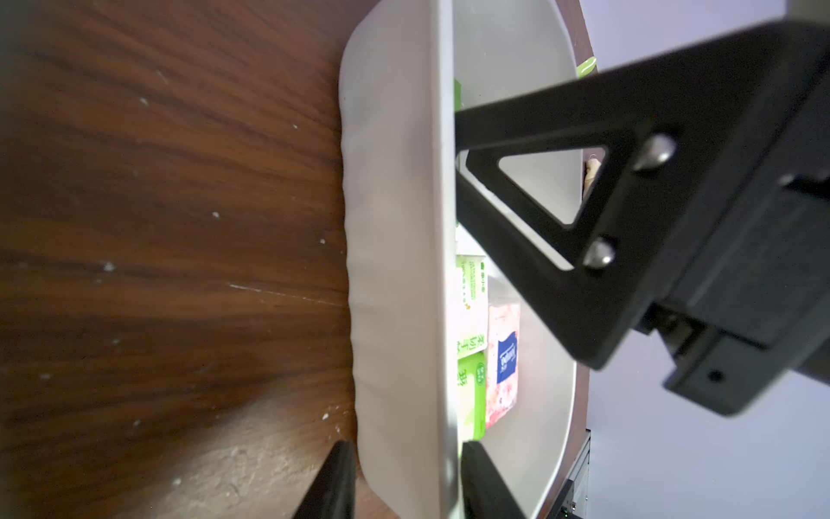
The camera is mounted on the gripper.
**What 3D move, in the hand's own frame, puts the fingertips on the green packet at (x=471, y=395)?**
right by 3.1 cm, down by 4.1 cm, forward by 5.5 cm

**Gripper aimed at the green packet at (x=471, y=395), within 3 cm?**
no

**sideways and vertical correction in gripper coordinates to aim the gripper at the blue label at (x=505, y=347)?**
right by 6.1 cm, down by 3.9 cm

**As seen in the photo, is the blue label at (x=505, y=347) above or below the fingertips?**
above

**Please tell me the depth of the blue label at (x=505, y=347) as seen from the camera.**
19.5 cm

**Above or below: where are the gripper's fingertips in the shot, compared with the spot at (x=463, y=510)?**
above

